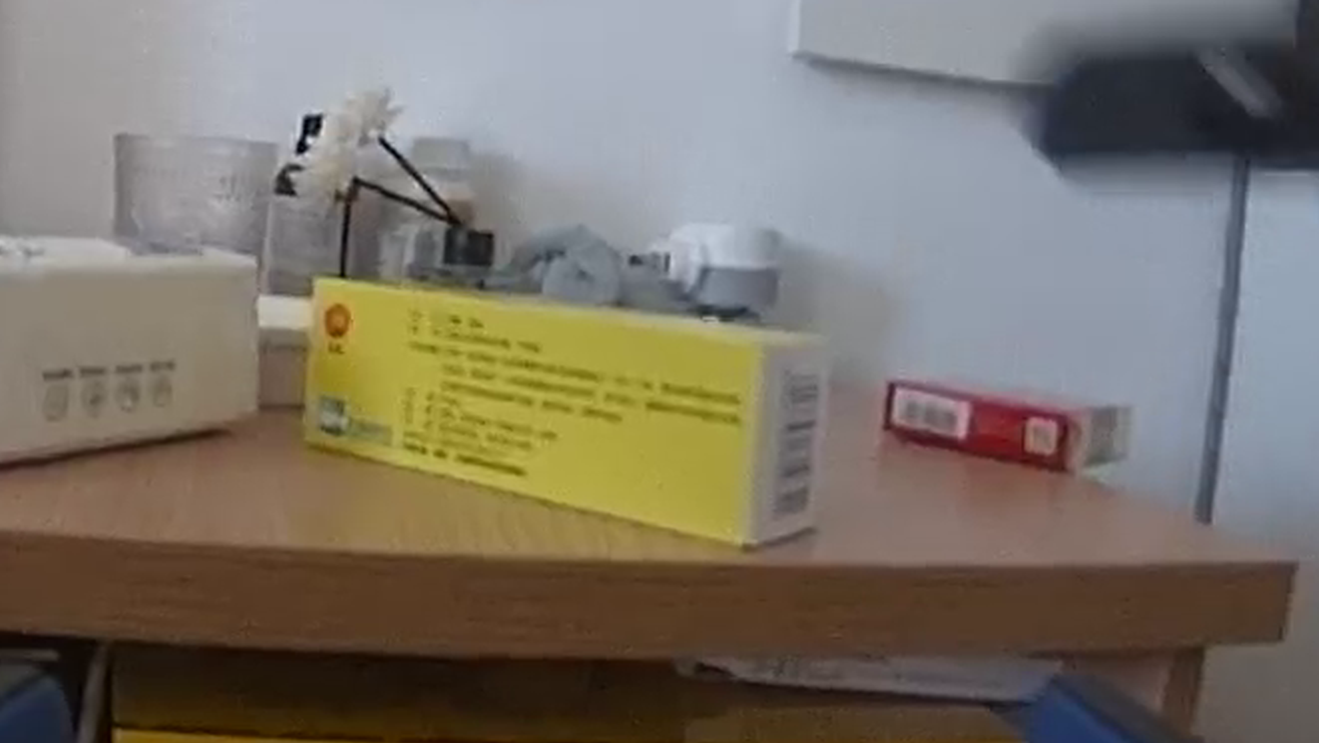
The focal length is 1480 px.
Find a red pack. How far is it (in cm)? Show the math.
Position in the image: (1006, 424)
Endpoints: (884, 409), (1123, 444)
Size in pixels = √((1123 - 884)² + (444 - 409)²) = 242 px
Actual size ≈ 9.4 cm
Depth = focal length · actual size / size in pixels = 1480 · 9.4 / 242 = 57.5 cm
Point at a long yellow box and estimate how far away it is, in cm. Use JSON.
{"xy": [567, 410], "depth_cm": 39.7}
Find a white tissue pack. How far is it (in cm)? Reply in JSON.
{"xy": [8, 350], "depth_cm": 37.0}
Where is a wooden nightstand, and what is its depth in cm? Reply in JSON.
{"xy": [557, 570], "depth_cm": 34.5}
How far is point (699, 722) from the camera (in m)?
0.410
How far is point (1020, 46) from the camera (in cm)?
82.5
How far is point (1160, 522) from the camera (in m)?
0.434
